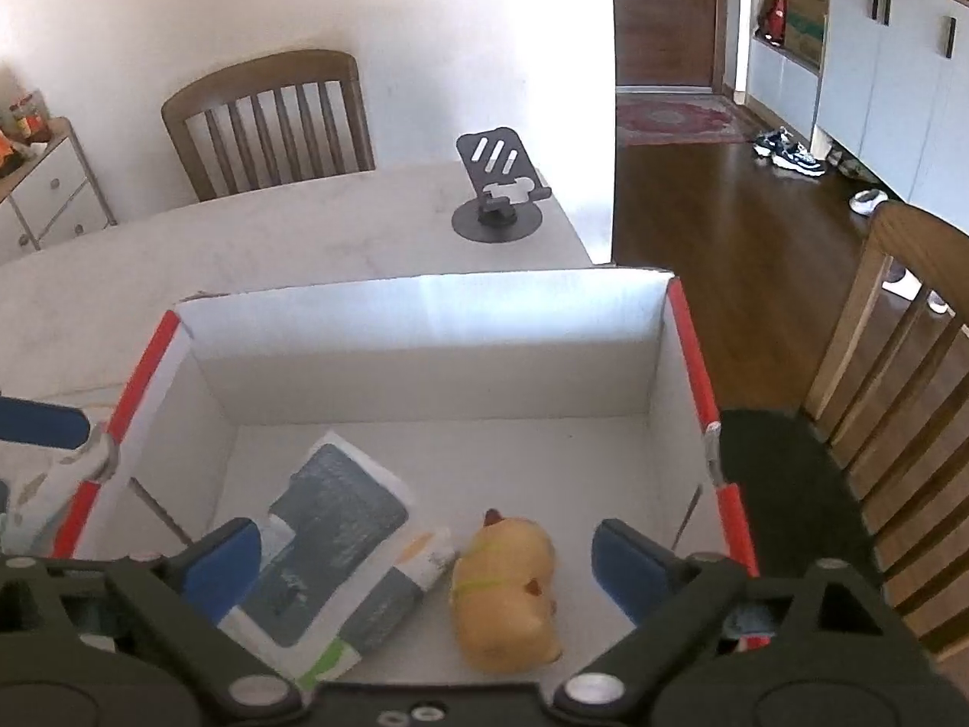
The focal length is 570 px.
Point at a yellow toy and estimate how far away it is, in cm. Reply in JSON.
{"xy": [503, 607], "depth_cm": 23.0}
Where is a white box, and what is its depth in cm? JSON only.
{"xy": [549, 397], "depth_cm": 33.6}
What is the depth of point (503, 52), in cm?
107.6
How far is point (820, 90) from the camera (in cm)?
170.9
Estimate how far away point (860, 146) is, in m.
1.583
